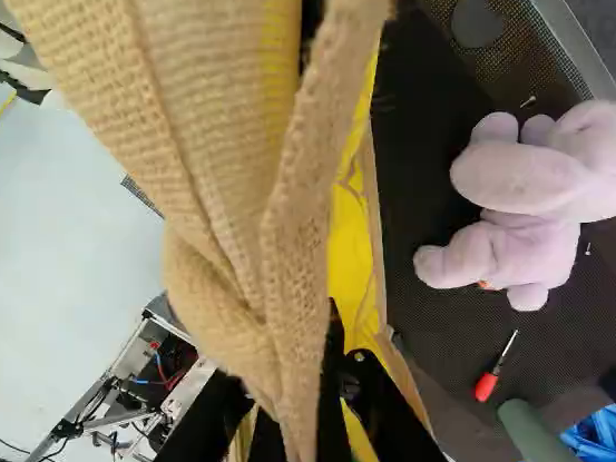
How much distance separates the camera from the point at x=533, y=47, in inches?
Roughly 15.6 inches
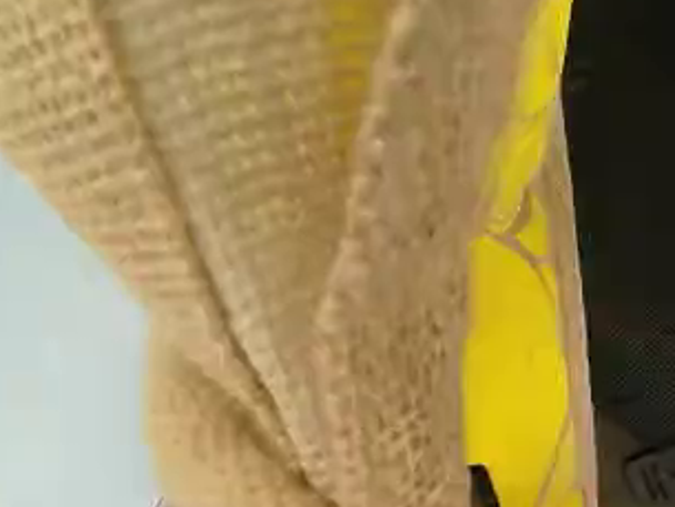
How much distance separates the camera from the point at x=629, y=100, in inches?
Roughly 17.6 inches
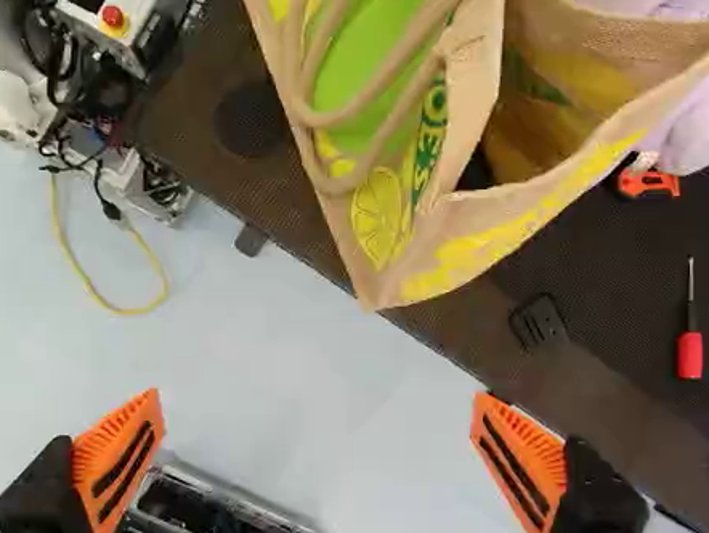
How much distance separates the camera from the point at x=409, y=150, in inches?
Roughly 14.6 inches
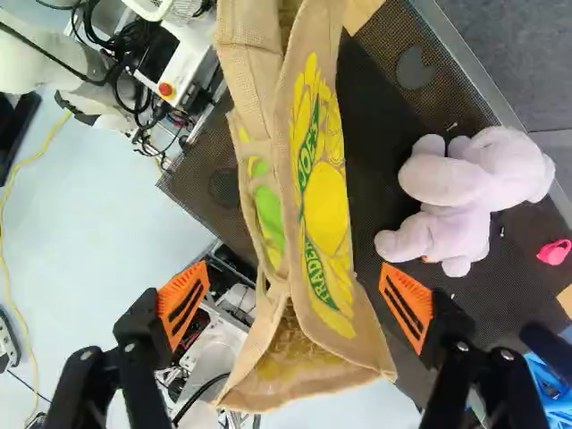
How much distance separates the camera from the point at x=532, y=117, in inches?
Roughly 15.3 inches
